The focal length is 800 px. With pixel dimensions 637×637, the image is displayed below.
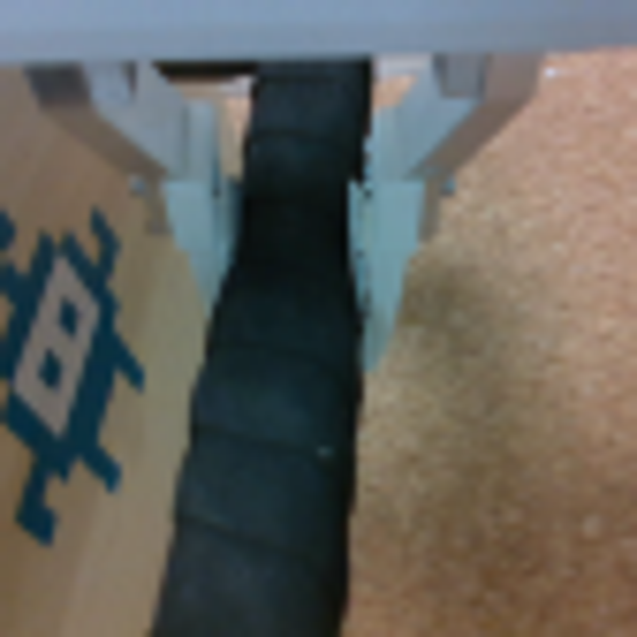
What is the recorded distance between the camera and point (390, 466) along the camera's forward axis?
297mm

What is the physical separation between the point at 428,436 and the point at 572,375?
0.060m

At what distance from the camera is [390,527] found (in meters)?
0.284

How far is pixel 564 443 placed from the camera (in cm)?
29.0

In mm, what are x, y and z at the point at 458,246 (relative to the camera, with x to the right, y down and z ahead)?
(58, -32, 352)

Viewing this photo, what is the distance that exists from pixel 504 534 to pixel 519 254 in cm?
12.4

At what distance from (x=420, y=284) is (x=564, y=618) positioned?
14.5 centimetres

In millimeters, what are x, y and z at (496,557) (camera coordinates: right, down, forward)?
(58, 81, 272)

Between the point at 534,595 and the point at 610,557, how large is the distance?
0.028m

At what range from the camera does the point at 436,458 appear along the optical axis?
29.6 cm

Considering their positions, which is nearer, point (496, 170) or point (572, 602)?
point (572, 602)

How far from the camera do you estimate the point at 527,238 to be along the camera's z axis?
346 mm

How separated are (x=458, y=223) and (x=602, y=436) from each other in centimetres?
11.8

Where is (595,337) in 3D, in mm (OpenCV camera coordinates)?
(105, 7, 313)

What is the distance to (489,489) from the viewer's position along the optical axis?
0.286m

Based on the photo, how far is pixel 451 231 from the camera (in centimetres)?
35.8

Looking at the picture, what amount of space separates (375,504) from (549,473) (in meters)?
0.063

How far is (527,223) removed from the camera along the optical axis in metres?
0.352

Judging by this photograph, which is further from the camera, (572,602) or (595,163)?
(595,163)

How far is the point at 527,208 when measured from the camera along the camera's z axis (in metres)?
0.356
